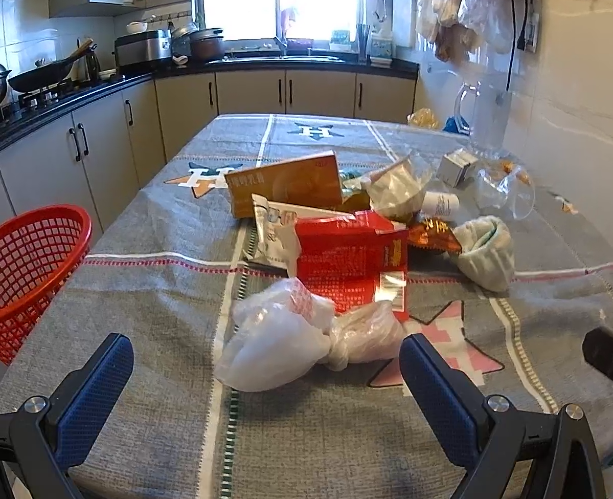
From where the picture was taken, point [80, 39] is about 121.6 centimeters away.
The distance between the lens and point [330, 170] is 26.0 centimeters.
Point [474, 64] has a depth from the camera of 87.5 centimeters.
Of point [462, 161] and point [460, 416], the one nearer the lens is point [460, 416].
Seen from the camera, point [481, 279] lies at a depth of 23.3 centimeters.
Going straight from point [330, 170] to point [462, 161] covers 26.2 centimeters.
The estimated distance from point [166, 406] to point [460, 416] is 14.5 centimeters.
